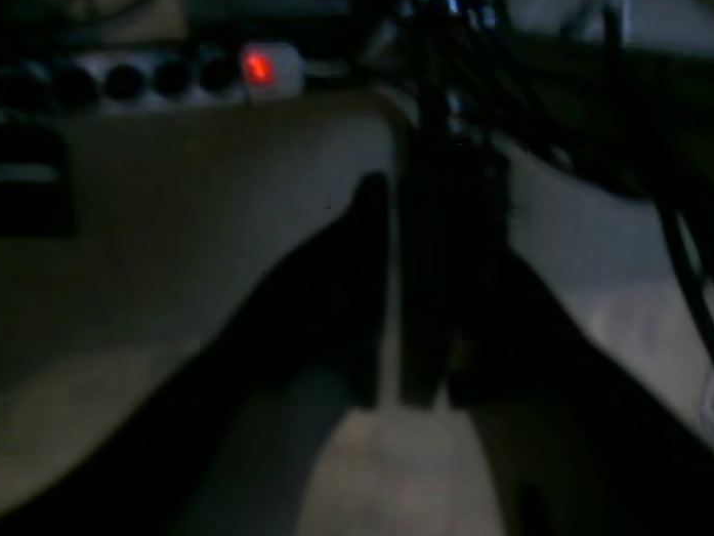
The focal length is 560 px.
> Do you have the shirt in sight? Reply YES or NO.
NO
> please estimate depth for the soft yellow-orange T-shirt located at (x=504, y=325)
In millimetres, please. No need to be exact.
I'd need a view that shows the soft yellow-orange T-shirt, and this one doesn't.
> Can you tell how far the power strip located at (x=131, y=76) is from the camera in millimetres? No need to be exact.
534 millimeters
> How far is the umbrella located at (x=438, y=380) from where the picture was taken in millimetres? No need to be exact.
No umbrella in view, so I can't say.
> Which is further off, point (x=64, y=371) or point (x=86, y=151)?
point (x=64, y=371)
